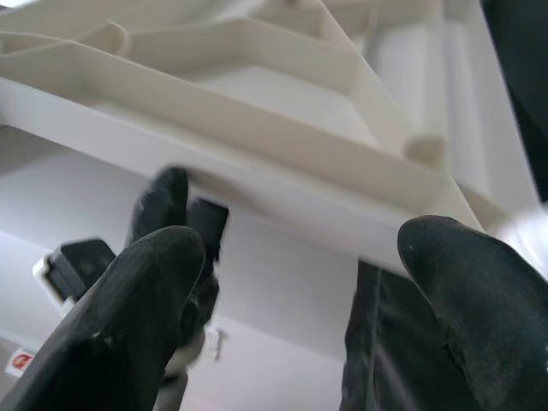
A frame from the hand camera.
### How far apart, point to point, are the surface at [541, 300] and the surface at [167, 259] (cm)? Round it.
around 7 centimeters

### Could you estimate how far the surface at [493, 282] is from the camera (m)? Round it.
around 0.07 meters

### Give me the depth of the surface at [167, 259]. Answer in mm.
around 78 millimeters

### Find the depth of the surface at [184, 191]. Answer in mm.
around 172 millimeters

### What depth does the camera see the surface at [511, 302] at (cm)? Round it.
around 6 centimeters

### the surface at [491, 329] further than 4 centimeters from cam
yep

